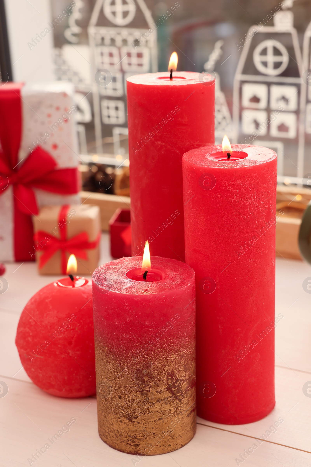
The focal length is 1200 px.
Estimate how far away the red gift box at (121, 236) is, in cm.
113.1
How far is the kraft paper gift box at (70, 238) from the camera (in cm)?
110.7
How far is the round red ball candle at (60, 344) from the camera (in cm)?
88.9
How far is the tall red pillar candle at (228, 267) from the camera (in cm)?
84.2
